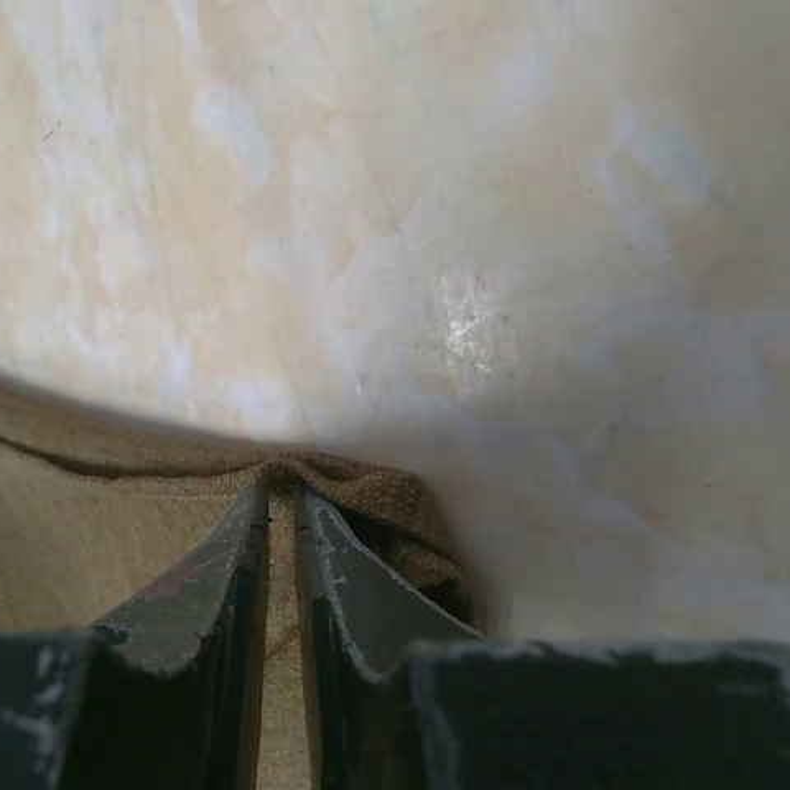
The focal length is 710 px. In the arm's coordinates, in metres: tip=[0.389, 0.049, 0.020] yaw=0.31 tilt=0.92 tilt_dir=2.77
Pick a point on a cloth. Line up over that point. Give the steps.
Cloth: pixel (91, 494)
Going straight down, the gripper lands at: (294, 493)
Gap right in the picture ≈ -0.091 m
Gap up in the picture ≈ -0.034 m
Picture right, in the arm's axes = (cos(yaw), sin(yaw)) = (cos(0.31), sin(0.31)) = (0.952, 0.305)
Picture up, in the arm's axes = (-sin(yaw), cos(yaw)) = (-0.305, 0.952)
Move = gap right × picture right + gap up × picture up = -0.091 × (0.952, 0.305) + (-0.034) × (-0.305, 0.952) = (-0.076, -0.060) m
Goal = tip + move = (0.389, 0.049) + (-0.076, -0.060) = (0.313, -0.011) m
Length of the move = √((-0.076)² + (-0.060)²) = 0.097 m
Lined up before the move (within 0.02 m)? 0.097 ≥ 0.02, so no
